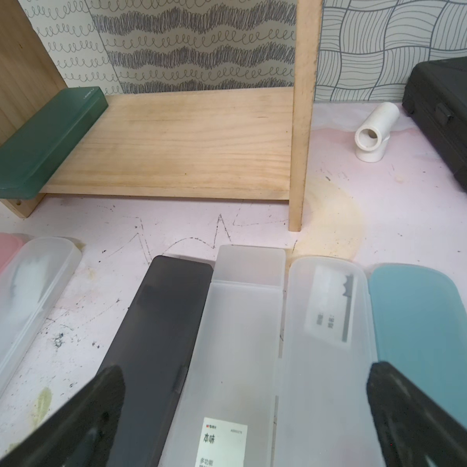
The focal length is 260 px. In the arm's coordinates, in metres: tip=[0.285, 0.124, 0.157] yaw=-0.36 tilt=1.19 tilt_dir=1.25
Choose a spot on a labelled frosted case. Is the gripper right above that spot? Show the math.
Labelled frosted case: at (325, 433)
Where the gripper would land: (261, 427)
Gap right in the picture ≈ 0.046 m
Gap up in the picture ≈ -0.003 m
Picture right, in the arm's axes = (cos(yaw), sin(yaw)) = (cos(-0.36), sin(-0.36)) = (0.936, -0.352)
Picture up, in the arm's axes = (-sin(yaw), cos(yaw)) = (0.352, 0.936)
Move = gap right · picture right + gap up · picture up = 0.046 · (0.936, -0.352) + (-0.003) · (0.352, 0.936) = (0.042, -0.019) m
Target = tip + move = (0.285, 0.124) + (0.042, -0.019) = (0.327, 0.105) m
Distance to move = √(0.042² + (-0.019)²) = 0.046 m
Lined up (within 0.02 m)? 0.046 ≥ 0.02, so no
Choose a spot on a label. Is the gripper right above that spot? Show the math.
Label: at (222, 443)
Where the gripper would land: (261, 427)
Gap right in the picture ≈ -0.027 m
Gap up in the picture ≈ -0.009 m
Picture right, in the arm's axes = (cos(yaw), sin(yaw)) = (cos(-0.36), sin(-0.36)) = (0.936, -0.352)
Picture up, in the arm's axes = (-sin(yaw), cos(yaw)) = (0.352, 0.936)
Move = gap right · picture right + gap up · picture up = -0.027 · (0.936, -0.352) + (-0.009) · (0.352, 0.936) = (-0.028, 0.001) m
Target = tip + move = (0.285, 0.124) + (-0.028, 0.001) = (0.257, 0.125) m
Distance to move = √((-0.028)² + 0.001²) = 0.028 m
Lined up (within 0.02 m)? 0.028 ≥ 0.02, so no
